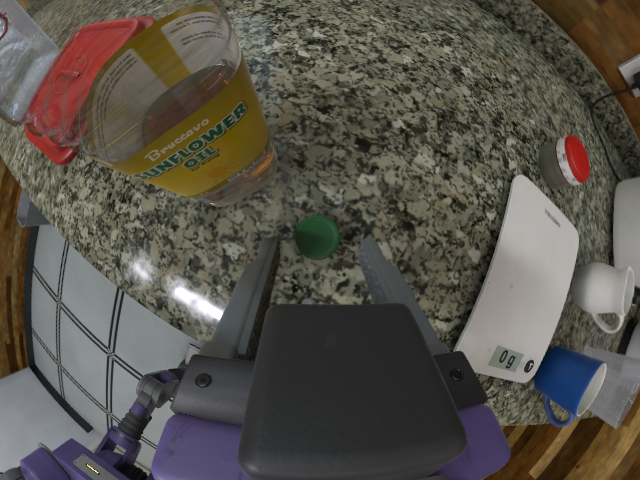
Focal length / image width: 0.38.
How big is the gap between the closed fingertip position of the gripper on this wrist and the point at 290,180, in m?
0.074

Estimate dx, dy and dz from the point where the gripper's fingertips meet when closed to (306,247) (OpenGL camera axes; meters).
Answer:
(-0.010, 0.001, -0.020)

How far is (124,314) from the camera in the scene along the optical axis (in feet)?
3.218

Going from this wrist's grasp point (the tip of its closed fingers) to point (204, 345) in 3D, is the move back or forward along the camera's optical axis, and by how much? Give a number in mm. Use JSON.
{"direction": "back", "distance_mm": 99}

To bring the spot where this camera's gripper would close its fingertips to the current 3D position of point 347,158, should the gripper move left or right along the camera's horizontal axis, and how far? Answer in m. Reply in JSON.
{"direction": "right", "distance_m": 0.024}

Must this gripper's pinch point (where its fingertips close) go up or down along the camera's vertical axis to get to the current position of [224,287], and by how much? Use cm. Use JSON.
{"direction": "down", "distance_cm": 3.6}

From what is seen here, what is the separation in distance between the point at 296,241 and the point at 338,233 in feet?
0.109

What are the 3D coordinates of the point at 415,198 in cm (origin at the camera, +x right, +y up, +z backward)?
(8.8, 3.8, -21.0)

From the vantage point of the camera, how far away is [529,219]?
0.197m

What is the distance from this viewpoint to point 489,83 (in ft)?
0.714

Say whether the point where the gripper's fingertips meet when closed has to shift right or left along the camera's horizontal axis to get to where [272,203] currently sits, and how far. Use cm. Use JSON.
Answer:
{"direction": "left", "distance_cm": 4.1}

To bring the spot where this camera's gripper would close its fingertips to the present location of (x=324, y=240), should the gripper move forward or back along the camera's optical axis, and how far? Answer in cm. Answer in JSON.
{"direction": "forward", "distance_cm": 2.0}

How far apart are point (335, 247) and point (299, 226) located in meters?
0.032

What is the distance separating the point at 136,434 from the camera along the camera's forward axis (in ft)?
1.402

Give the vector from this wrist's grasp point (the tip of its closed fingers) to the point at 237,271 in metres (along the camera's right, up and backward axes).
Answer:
(-0.072, -0.021, -0.035)

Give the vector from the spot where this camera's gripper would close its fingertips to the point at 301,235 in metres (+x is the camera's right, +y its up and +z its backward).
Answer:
(-0.014, 0.010, -0.020)

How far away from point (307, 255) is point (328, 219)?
32 millimetres

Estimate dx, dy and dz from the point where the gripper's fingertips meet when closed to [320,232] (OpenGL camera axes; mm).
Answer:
(0, 12, -20)

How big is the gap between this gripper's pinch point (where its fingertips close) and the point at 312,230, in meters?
0.025

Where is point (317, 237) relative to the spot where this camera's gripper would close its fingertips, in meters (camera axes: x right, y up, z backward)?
(-0.002, 0.008, -0.020)
